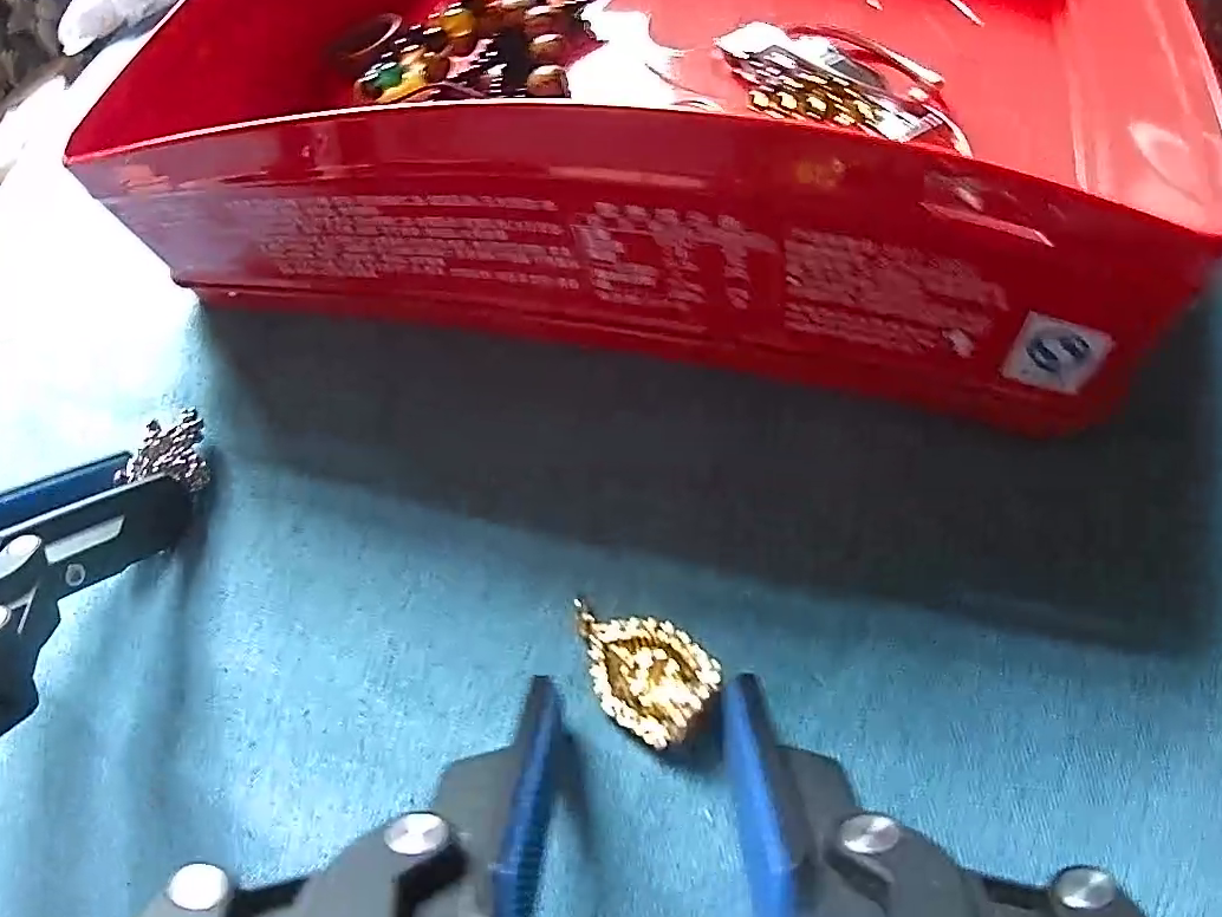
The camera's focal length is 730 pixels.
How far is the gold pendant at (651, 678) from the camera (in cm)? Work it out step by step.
Physical span ≈ 2.8 cm
Endpoints: (577, 626), (701, 713)
Apparent span = √((701 - 577)² + (713 - 626)²) = 151 px
Distance from the camera = focal length × physical span / apparent span = 730 × 2.8 / 151 = 13.5 cm
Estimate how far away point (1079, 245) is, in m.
0.080
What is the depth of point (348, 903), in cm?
6.4
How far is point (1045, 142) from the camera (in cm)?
15.3
